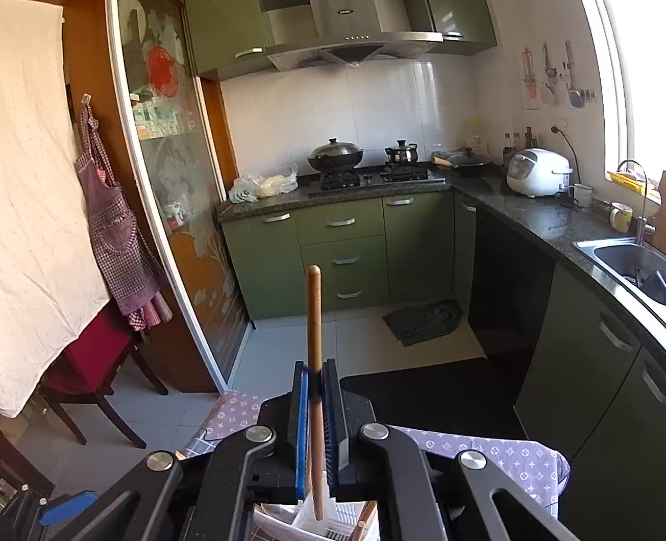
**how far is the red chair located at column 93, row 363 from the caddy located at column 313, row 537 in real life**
130 centimetres.

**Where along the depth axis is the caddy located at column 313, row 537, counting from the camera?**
19 centimetres.

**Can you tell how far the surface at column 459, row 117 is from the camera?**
188 centimetres.

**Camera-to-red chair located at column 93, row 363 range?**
100 centimetres.

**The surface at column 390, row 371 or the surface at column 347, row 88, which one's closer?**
The surface at column 390, row 371.

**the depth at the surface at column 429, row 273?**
181 centimetres.

